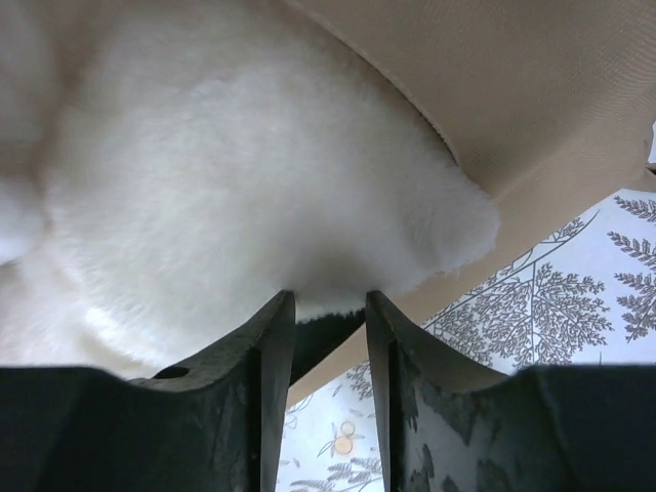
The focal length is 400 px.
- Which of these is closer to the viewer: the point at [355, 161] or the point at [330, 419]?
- The point at [355, 161].
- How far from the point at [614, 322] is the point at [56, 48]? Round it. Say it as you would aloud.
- Twenty-seven centimetres.
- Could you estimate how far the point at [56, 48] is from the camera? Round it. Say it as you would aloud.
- Thirteen centimetres.
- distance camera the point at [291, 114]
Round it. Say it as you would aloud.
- Thirteen centimetres.
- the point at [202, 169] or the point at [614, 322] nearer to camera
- The point at [202, 169].
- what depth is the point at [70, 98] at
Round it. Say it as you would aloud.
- Fourteen centimetres.
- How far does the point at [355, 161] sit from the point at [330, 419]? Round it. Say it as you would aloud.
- Seventeen centimetres.
